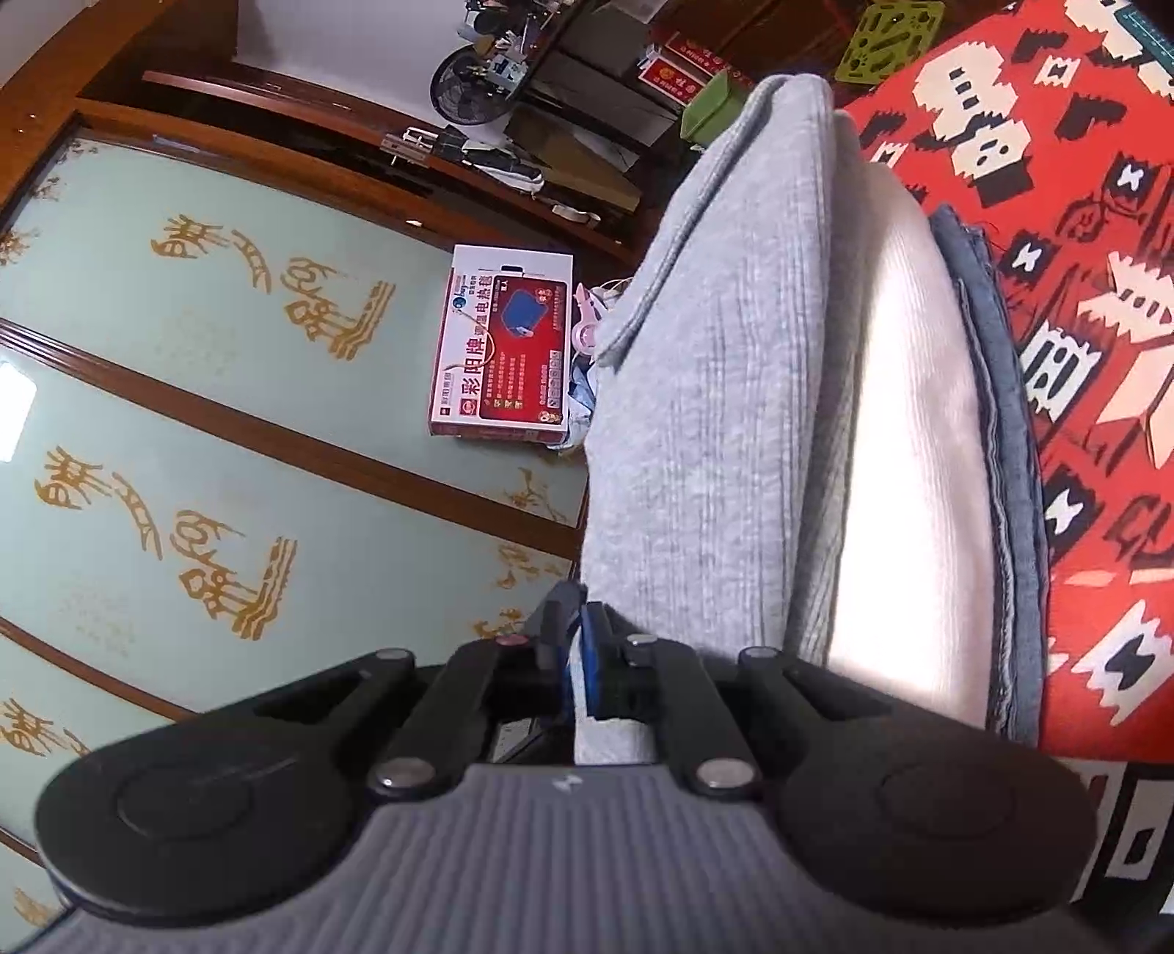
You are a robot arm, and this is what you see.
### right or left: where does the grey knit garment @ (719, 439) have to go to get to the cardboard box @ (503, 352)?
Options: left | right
left

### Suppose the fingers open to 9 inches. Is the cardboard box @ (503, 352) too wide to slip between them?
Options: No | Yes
Yes

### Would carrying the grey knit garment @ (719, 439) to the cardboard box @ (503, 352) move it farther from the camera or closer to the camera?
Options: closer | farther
farther

